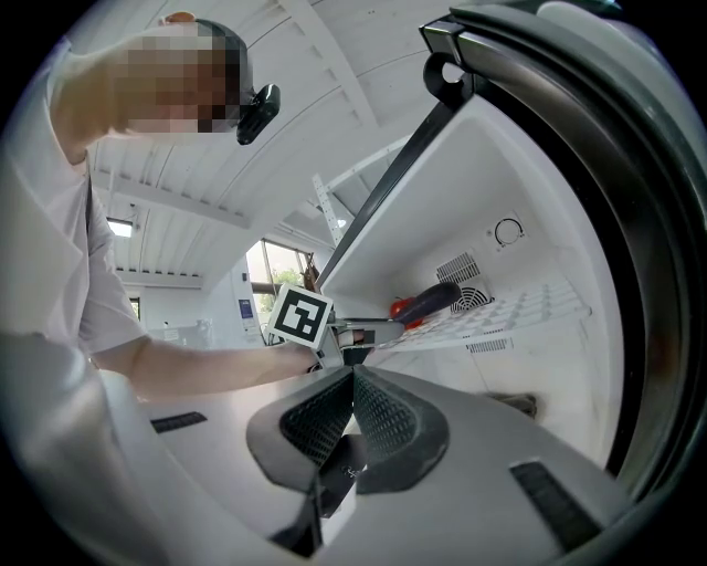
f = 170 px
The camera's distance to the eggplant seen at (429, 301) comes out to two hundred fifty-nine millimetres.
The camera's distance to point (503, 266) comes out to two hundred twenty-two millimetres.
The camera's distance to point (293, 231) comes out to five thousand fifty millimetres.
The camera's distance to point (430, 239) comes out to two hundred seventy-two millimetres.
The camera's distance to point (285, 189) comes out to one thousand seven hundred thirty-nine millimetres.
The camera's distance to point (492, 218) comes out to two hundred twenty millimetres.
